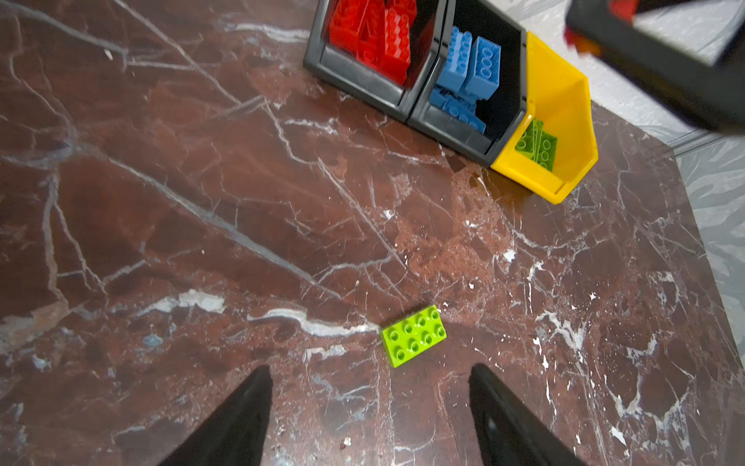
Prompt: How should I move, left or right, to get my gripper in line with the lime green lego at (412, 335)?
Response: right

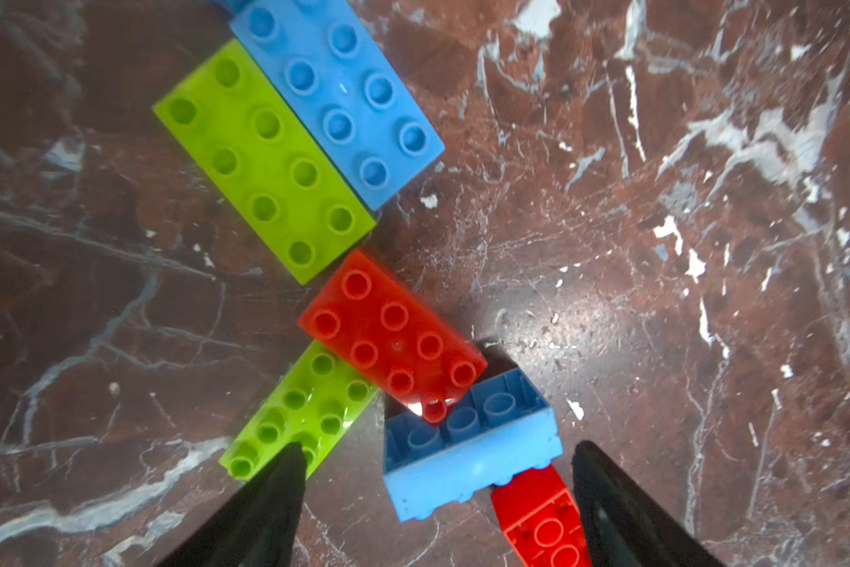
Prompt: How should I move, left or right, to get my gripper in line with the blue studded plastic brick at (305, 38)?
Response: left

